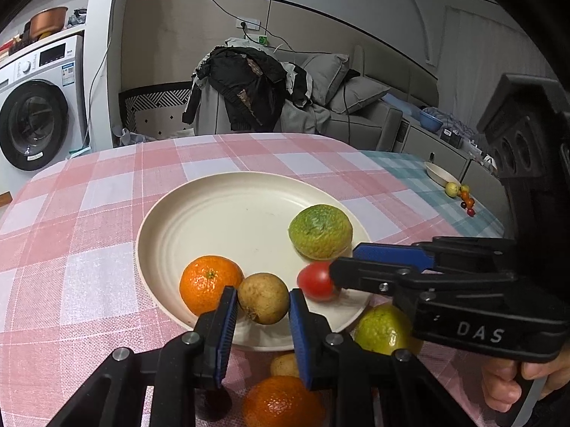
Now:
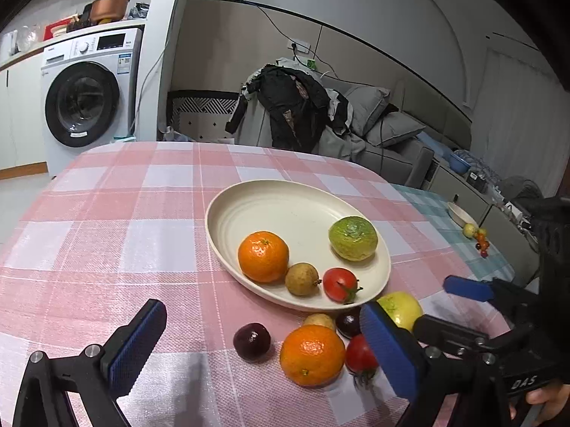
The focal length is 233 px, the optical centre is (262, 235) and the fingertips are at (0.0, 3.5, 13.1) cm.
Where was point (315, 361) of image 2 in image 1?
[285, 423]
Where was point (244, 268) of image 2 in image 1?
[187, 304]
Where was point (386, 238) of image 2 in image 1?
[365, 219]
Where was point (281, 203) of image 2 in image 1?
[233, 200]
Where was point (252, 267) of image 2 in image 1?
[196, 304]
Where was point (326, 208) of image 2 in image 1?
[287, 195]
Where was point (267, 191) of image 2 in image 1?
[214, 188]
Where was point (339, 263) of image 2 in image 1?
[308, 265]
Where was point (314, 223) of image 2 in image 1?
[274, 216]
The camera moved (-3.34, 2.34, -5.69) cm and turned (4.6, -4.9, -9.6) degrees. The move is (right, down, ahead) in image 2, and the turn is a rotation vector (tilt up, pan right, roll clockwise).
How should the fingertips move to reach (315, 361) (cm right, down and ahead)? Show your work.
Match in image 1: (285, 423)
Lens distortion: too large to triangulate
Depth by eye: about 14.0 cm
Right of the camera: about 3.6 cm
Down from the camera: about 8.7 cm
From the fingertips = (right, down, depth) - fingertips = (3.6, 8.7, 14.0) - (0.0, 3.5, 13.1) = (3.6, 5.2, 0.9) cm
Between the fingers? no
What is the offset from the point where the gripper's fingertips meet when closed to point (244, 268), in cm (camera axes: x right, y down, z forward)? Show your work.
Match in image 1: (187, 304)
Lens distortion: too large to triangulate
Depth by eye: about 21.6 cm
Right of the camera = (x - centre x) * depth / focal length = (244 - 262) * 21.6 / 233 = -1.7 cm
Down from the camera = (y - centre y) * depth / focal length = (268 - 235) * 21.6 / 233 = 3.1 cm
From the fingertips = (right, down, depth) - fingertips = (-1.7, 3.1, 21.6) - (0.0, 3.5, 13.1) = (-1.7, -0.4, 8.5) cm
Between the fingers? no
